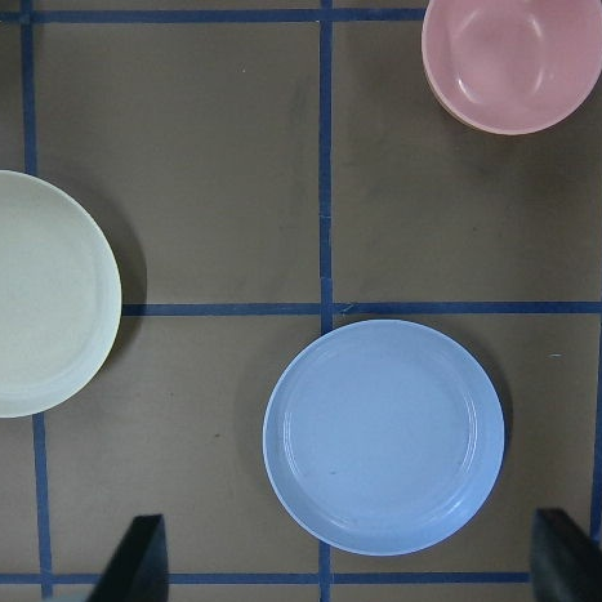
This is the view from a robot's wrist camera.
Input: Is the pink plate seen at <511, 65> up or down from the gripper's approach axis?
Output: up
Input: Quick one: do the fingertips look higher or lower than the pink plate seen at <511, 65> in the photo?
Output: lower
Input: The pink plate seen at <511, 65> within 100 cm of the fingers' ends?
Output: yes
